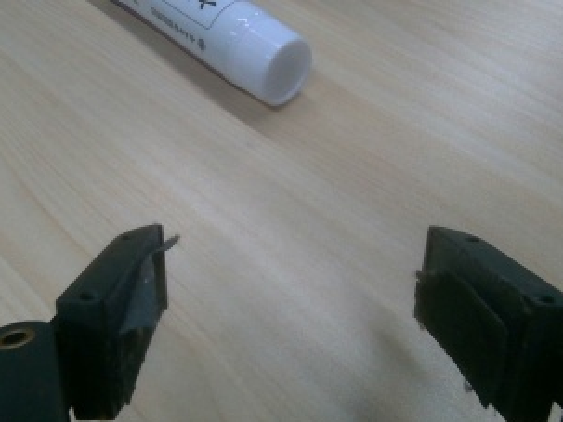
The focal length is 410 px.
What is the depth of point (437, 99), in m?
0.169
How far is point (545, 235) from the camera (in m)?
0.138
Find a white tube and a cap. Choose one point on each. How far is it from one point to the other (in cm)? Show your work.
White tube: pixel (246, 45), depth ~ 14.9 cm
Cap: pixel (268, 67), depth ~ 14.8 cm
Difference in the image plane ~ 1.2 cm
Depth difference = 14.9 - 14.8 = 0.1 cm
Distance = sqrt(difference in the image plane**2 + depth difference**2) = sqrt(1.2**2 + 0.1**2) = 1.2 cm
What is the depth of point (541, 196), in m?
0.145
